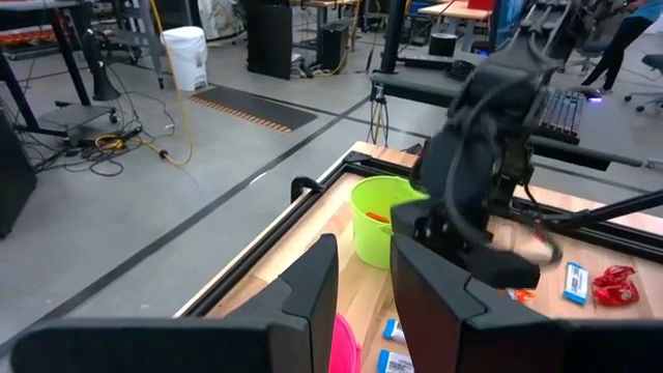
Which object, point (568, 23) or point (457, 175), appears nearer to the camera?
point (457, 175)

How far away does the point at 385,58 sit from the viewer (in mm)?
1121

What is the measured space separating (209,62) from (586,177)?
4731mm

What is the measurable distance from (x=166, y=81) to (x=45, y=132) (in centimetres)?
174.8

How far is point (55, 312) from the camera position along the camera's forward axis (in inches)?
57.48

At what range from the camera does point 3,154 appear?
6.368 feet

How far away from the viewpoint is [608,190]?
2.462 m

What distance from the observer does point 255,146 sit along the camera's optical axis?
281.7 centimetres

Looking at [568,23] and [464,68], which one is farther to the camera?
[464,68]

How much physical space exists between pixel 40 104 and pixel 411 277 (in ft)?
14.061

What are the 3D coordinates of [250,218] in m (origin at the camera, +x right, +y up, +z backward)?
(-0.510, -0.172, -2.031)

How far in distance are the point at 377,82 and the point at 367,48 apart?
500.7cm

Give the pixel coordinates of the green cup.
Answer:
(383, 227)

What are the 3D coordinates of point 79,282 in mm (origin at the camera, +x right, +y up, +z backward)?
(-1232, -447, -1601)

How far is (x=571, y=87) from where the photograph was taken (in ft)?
4.149

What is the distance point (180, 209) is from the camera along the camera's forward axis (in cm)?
208.6

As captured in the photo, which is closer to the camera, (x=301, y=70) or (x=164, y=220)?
(x=164, y=220)

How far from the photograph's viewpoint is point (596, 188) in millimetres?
2482
